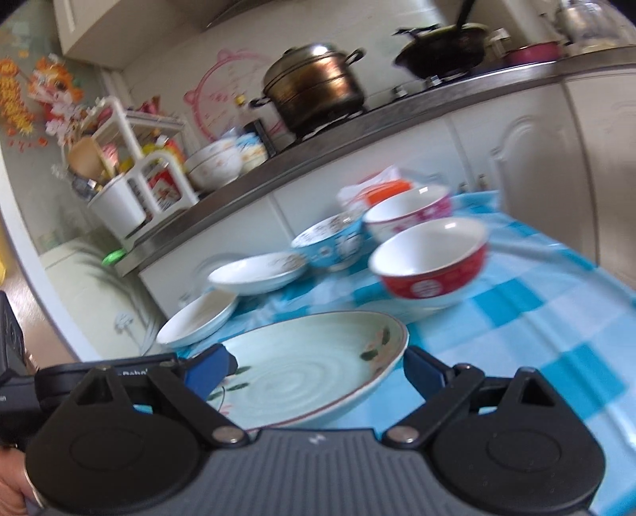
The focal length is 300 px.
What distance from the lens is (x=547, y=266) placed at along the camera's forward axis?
193 millimetres

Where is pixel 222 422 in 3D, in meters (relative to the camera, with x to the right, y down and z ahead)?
(-0.022, 0.034, 0.061)

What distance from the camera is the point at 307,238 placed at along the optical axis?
461 millimetres

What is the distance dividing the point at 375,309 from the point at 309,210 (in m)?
0.326

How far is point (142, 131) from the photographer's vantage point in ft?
2.053

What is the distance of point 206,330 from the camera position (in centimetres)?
40.0

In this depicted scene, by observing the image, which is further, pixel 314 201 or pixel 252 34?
pixel 252 34

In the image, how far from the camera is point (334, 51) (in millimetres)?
585

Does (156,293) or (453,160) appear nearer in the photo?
(453,160)

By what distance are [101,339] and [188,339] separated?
0.364m

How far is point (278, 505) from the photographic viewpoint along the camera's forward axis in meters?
0.037

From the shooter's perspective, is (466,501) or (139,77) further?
(139,77)

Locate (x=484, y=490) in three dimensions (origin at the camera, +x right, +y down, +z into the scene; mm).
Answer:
(29, 37, 35)

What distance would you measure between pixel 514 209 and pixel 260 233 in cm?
54.2

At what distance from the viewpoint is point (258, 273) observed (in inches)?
20.37

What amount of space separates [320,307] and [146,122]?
700mm

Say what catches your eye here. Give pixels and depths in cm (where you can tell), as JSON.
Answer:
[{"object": "white utensil rack", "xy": [131, 191], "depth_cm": 54.6}, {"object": "red bowl", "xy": [428, 266]}, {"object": "bronze pot", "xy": [313, 91], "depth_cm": 60.3}]

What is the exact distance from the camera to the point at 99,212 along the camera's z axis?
1.667 feet
